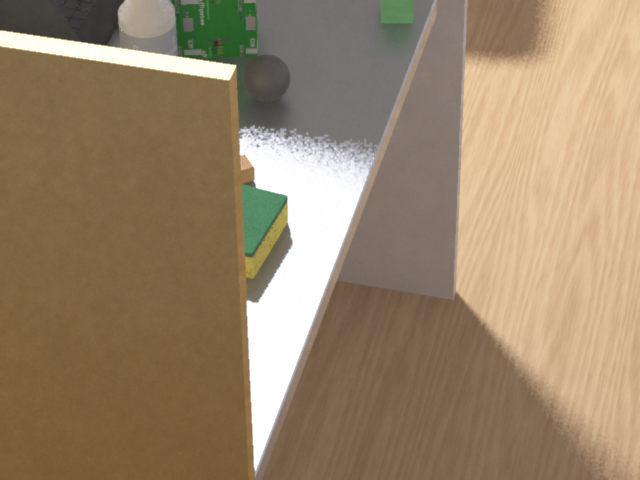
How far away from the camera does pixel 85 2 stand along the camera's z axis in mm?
2748

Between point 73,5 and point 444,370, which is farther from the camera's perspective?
point 444,370

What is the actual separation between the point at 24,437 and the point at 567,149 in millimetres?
1637

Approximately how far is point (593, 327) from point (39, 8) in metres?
1.122

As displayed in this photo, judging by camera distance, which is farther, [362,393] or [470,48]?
[470,48]

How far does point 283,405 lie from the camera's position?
2.235 metres

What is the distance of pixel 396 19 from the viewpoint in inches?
107.09

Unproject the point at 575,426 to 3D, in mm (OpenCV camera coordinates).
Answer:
(364, 266, 3098)

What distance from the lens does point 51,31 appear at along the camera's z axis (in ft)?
8.413

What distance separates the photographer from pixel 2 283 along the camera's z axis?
6.533 feet

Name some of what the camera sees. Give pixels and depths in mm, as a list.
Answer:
- ball [266, 78]: 2569 mm

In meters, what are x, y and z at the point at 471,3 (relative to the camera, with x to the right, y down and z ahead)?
(0.271, -0.422, 3.882)

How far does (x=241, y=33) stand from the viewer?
104.48 inches

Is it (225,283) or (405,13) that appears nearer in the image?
(225,283)

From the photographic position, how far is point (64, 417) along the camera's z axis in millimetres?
2091

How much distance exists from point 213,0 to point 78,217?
763 millimetres

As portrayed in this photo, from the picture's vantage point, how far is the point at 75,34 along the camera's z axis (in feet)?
8.448

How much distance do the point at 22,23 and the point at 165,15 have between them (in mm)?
168
